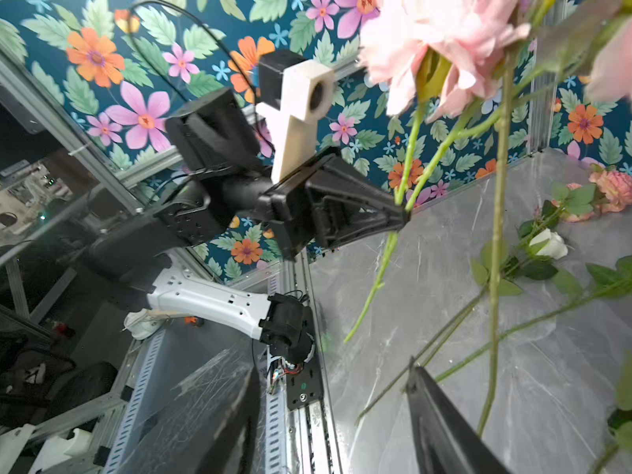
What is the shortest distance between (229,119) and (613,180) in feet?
2.17

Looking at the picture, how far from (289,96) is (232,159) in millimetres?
92

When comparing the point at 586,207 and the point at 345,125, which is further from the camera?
the point at 345,125

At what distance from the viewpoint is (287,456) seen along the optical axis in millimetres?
465

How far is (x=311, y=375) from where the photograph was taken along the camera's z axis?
0.54 m

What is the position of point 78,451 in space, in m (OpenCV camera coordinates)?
(-0.547, 0.463, 0.671)

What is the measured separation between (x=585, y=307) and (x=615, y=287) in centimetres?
5.4

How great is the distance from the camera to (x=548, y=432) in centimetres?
34.3

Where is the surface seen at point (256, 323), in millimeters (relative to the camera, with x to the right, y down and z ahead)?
(-99, 139, 470)

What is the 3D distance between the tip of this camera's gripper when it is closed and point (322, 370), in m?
0.49

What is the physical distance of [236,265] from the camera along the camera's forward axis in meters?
0.86

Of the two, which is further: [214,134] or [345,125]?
[345,125]

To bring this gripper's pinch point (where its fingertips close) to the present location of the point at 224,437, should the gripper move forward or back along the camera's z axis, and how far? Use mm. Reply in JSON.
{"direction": "back", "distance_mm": 25}

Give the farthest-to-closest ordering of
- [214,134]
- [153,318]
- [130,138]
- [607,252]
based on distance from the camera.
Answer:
[153,318]
[130,138]
[607,252]
[214,134]

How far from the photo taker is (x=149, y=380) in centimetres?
73.5

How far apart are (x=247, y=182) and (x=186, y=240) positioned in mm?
110

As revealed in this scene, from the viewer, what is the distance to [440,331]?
0.49 metres

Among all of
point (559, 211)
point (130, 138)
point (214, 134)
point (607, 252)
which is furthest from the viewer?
point (130, 138)

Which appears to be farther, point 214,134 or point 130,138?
point 130,138

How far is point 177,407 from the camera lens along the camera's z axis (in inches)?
25.04

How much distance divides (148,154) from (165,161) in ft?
0.15

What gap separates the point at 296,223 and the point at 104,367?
140.4cm

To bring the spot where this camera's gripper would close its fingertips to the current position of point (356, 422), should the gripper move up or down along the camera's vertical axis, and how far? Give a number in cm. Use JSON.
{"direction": "down", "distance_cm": 24.4}

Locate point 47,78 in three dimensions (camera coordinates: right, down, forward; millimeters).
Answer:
(-508, -283, 533)

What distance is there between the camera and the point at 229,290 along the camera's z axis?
50.1 cm

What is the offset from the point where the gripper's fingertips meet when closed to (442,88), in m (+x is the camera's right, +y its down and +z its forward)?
(0.054, -0.113, 0.024)

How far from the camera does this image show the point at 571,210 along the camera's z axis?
0.49 metres
